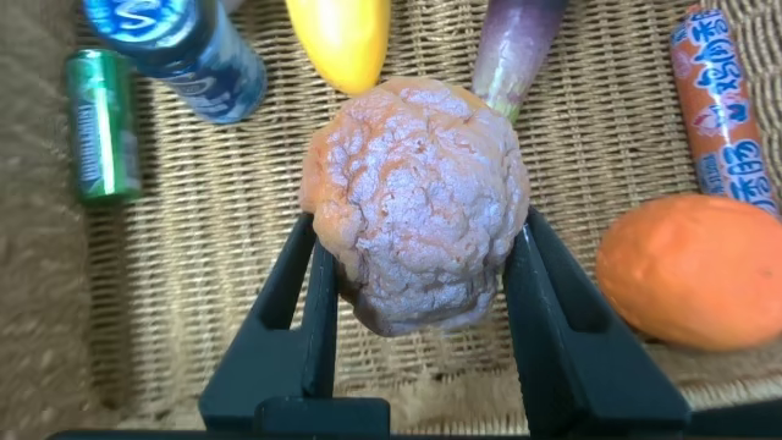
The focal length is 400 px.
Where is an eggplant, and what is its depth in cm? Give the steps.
Position in the image: (519, 44)
Opposite edges: (480, 40), (543, 61)
Span in pixels = √((543 − 480)² + (61 − 40)²) = 66 px
Physical span ≈ 3.5 cm
Depth = focal length × physical span / span in pixels = 400 × 3.5 / 66 = 21.2 cm
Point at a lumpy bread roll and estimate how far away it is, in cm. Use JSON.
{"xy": [416, 201], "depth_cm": 8.2}
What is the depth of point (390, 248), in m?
0.09
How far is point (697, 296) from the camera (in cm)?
16.0
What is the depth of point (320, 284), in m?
0.09
